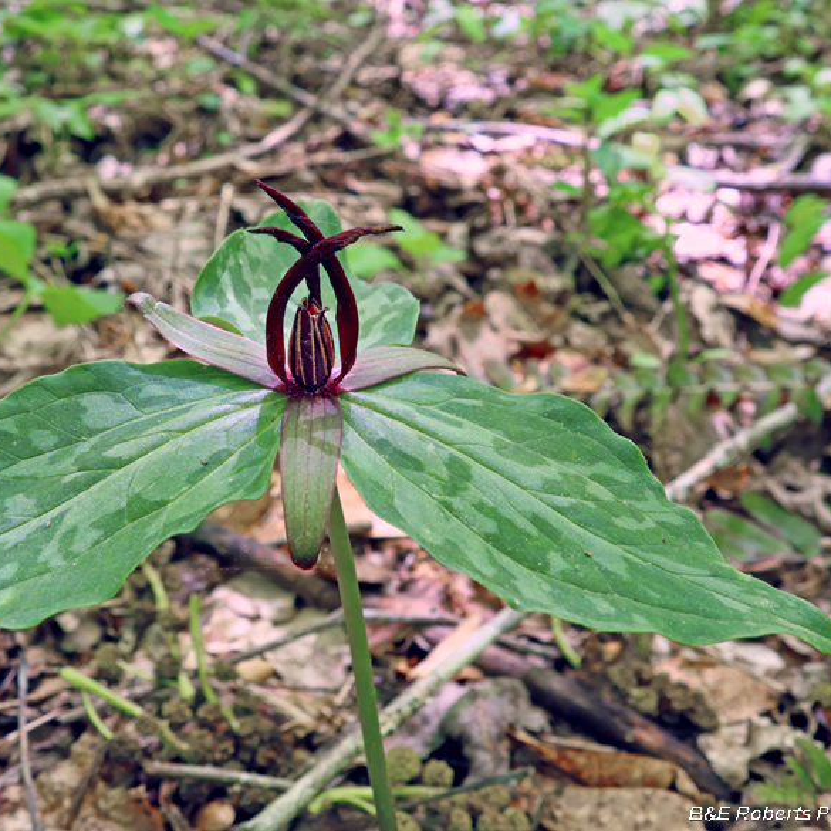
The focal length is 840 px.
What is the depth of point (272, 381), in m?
0.17
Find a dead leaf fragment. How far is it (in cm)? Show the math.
Pixel: (604, 764)
Endpoints: (510, 733), (676, 780)
Apparent size = √((676 - 510)² + (780 - 733)²) = 173 px
Real size ≈ 4.7 cm
Distance from the camera = focal length × real size / apparent size = 840 × 4.7 / 173 = 22.8 cm
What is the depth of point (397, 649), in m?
0.27
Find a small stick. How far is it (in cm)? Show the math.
Pixel: (218, 774)
Endpoints: (144, 766), (293, 784)
Apparent size = √((293 - 144)² + (784 - 766)²) = 150 px
Real size ≈ 3.9 cm
Distance from the camera = focal length × real size / apparent size = 840 × 3.9 / 150 = 21.8 cm
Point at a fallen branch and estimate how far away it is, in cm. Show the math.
Pixel: (595, 712)
Endpoints: (428, 629), (729, 789)
Apparent size = √((729 - 428)² + (789 - 629)²) = 341 px
Real size ≈ 9.8 cm
Distance from the camera = focal length × real size / apparent size = 840 × 9.8 / 341 = 24.1 cm
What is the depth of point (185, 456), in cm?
15.4
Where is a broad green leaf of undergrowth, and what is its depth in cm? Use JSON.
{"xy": [554, 513], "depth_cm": 15.1}
